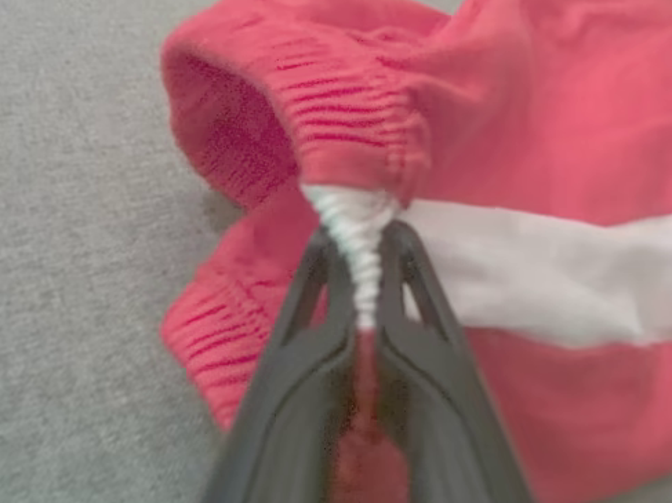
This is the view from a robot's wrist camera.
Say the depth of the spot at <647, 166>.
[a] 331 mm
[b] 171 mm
[b] 171 mm

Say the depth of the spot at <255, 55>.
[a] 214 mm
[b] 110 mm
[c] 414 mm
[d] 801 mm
[b] 110 mm

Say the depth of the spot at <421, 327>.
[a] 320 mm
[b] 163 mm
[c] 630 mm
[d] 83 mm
[d] 83 mm

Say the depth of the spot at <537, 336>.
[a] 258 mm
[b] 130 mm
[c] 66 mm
[b] 130 mm

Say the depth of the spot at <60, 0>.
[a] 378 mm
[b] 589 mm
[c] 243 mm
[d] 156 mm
[c] 243 mm

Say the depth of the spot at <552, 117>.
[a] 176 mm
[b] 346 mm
[a] 176 mm

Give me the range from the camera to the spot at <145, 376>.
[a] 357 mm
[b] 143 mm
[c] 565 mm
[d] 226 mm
[b] 143 mm

